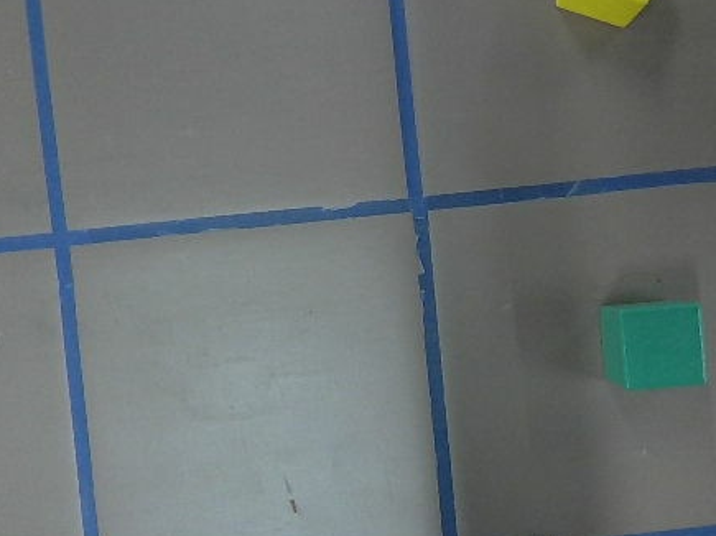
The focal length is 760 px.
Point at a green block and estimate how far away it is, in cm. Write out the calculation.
Location: (652, 341)
Edge pixels: (603, 348), (703, 343)
Span in the image = √((703 − 603)² + (348 − 343)²) = 100 px
Physical span ≈ 5.9 cm
Depth = focal length × physical span / span in the image = 760 × 5.9 / 100 = 44.8 cm
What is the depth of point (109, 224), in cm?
50.7
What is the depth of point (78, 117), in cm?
50.5
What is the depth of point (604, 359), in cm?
49.9
